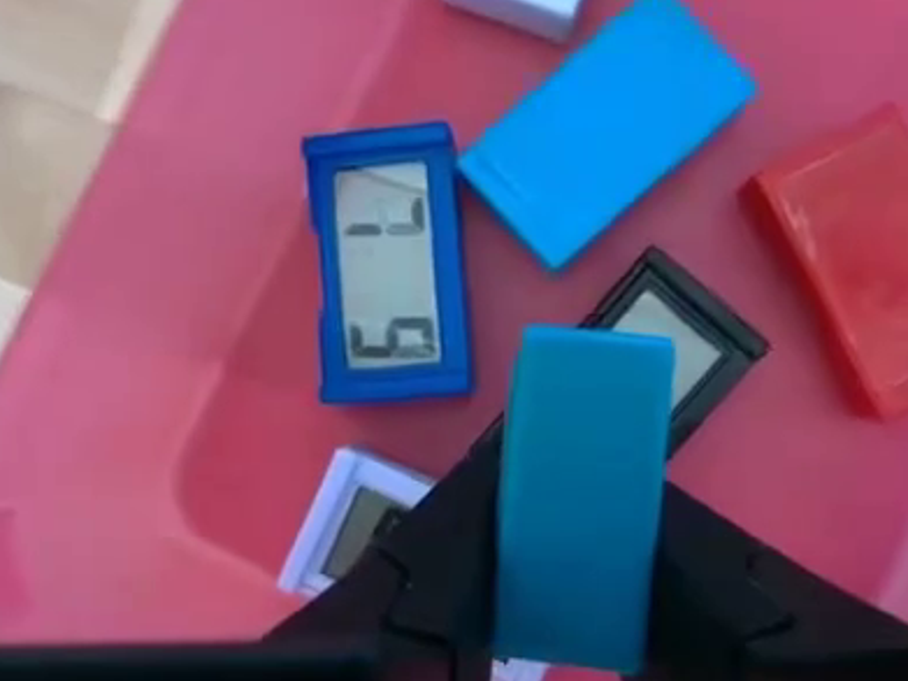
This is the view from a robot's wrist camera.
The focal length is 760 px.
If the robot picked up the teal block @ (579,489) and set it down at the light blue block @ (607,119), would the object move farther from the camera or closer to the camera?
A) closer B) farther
B
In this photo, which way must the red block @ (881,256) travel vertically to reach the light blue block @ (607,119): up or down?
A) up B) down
A
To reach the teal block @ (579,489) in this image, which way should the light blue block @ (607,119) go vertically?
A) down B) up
A
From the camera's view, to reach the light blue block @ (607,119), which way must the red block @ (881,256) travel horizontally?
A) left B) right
A
